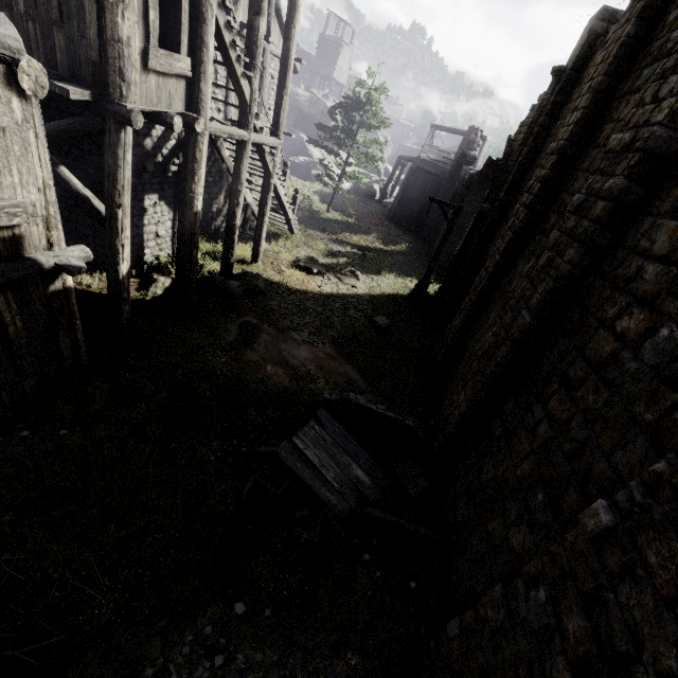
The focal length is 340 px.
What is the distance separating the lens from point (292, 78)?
159 feet

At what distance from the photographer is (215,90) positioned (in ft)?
37.5

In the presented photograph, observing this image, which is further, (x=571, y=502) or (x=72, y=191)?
(x=72, y=191)

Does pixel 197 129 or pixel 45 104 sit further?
pixel 45 104

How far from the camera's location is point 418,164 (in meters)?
28.1

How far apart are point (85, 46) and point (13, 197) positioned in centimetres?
328

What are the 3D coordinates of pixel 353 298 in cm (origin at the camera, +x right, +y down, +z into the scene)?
(64, -182, 1512)

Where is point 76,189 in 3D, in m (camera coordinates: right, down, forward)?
(-5.50, -3.14, 7.11)

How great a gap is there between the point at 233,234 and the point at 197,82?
4.50 metres

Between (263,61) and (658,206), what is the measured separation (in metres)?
14.5

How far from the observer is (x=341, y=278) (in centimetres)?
1619

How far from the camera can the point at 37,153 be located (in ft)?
15.7

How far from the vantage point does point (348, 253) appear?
770 inches

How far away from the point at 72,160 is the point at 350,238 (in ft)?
49.7

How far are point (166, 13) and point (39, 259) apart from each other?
5585mm

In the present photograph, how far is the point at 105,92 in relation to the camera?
19.8ft

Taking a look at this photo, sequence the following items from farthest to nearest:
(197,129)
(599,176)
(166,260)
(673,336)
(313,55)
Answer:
(313,55), (166,260), (197,129), (599,176), (673,336)

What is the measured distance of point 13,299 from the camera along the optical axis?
5156mm

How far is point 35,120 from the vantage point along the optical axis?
15.1ft

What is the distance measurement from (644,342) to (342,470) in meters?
5.26

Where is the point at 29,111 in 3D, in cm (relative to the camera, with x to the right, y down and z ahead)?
(-413, -303, 452)

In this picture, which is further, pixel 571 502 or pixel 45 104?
pixel 45 104

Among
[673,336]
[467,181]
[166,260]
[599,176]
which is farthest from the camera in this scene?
[467,181]
